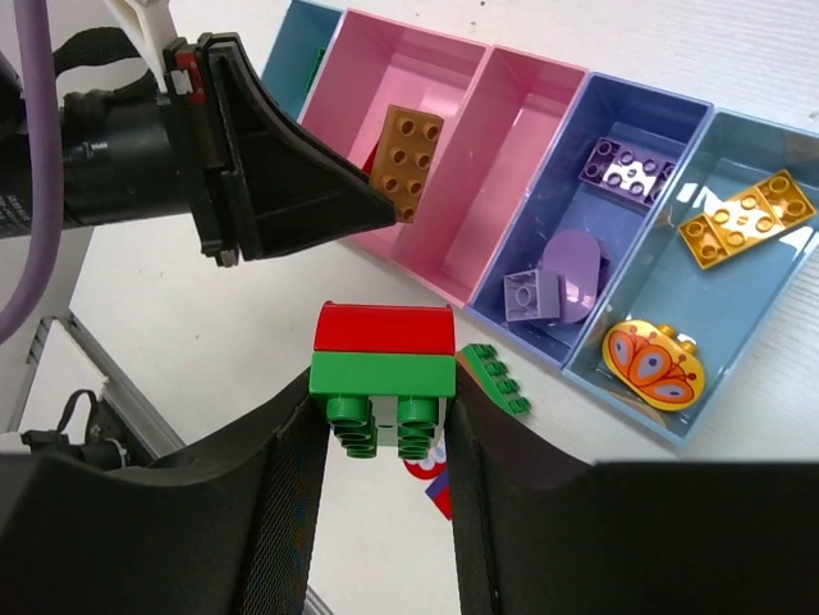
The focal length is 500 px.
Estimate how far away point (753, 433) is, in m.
0.304
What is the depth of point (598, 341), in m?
0.314
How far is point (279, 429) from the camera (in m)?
0.092
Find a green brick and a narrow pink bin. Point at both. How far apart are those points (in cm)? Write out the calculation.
Green brick: at (351, 374), depth ≈ 11.0 cm
Narrow pink bin: at (381, 63), depth ≈ 46.4 cm
Difference in the image plane ≈ 24.7 cm
Depth difference = 46.4 - 11.0 = 35.4 cm
Total distance = √(difference in the image plane² + depth difference²) = √(24.7² + 35.4²) = 43.2 cm
